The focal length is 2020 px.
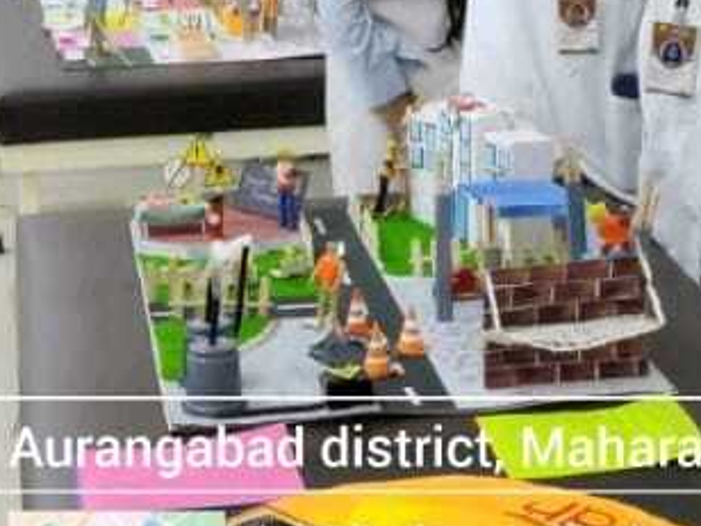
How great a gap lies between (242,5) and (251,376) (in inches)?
80.2

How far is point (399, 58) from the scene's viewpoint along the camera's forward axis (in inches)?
125

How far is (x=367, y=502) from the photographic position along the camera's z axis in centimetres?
153

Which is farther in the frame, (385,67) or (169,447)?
(385,67)

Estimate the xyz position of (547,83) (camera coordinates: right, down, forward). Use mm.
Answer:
(266, -242, 2702)

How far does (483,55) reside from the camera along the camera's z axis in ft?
9.05

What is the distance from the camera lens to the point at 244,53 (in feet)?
11.7

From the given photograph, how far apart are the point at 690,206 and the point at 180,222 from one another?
60 centimetres

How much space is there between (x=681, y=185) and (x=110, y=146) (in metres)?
1.30

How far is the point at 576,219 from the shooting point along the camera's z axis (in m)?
1.80

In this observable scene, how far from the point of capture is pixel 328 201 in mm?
2426

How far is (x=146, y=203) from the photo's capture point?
2.15m

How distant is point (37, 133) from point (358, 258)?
130 centimetres

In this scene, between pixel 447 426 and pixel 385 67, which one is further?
pixel 385 67

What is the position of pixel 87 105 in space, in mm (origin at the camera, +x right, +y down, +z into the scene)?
(-421, -255, 3306)

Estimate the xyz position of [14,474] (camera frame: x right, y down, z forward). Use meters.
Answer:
(-0.27, 0.17, 1.66)

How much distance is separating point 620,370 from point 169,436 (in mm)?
391

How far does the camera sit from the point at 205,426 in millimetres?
1695

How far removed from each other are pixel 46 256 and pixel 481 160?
509mm

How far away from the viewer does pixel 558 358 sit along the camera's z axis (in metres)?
1.74
